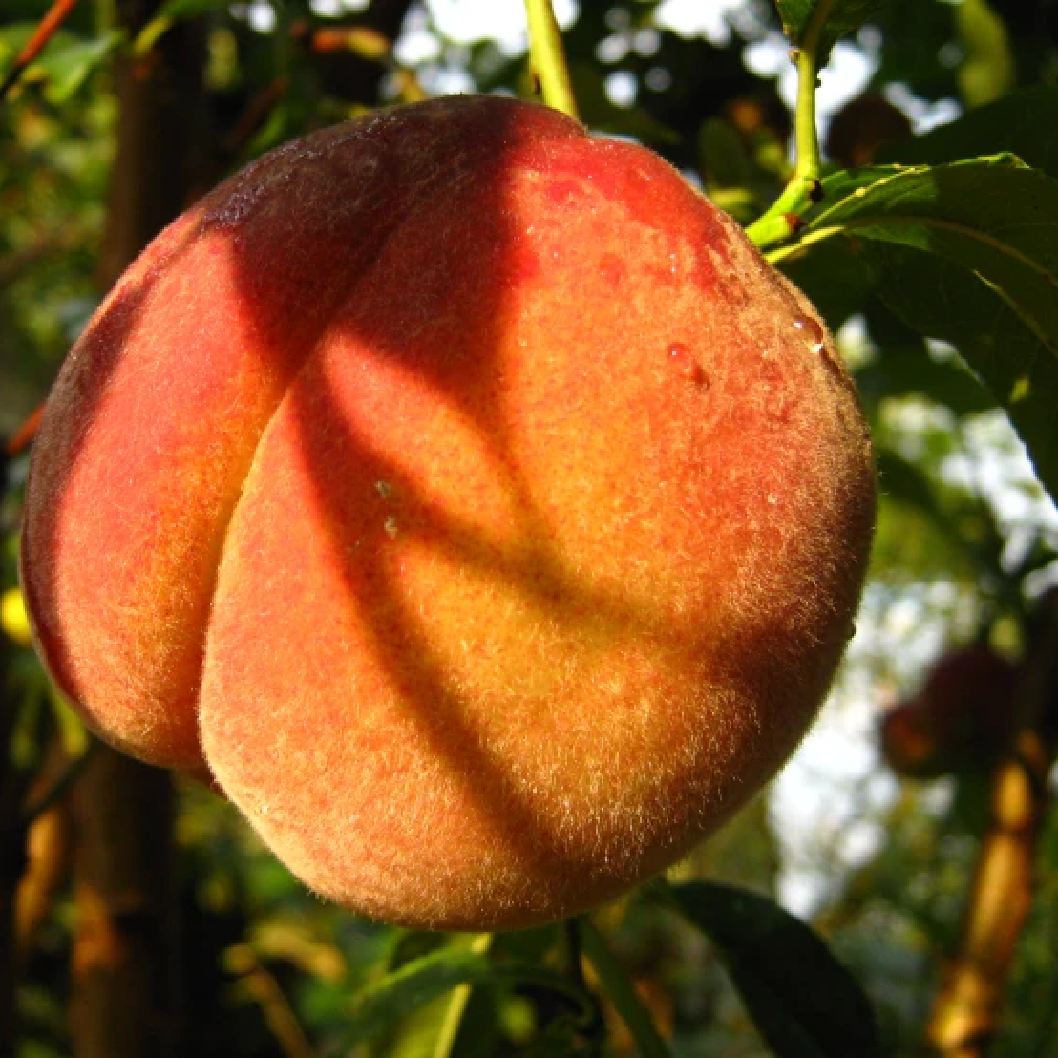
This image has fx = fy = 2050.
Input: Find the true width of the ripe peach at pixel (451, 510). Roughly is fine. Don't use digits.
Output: seven centimetres
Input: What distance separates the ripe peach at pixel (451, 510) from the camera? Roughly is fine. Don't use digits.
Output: sixteen centimetres
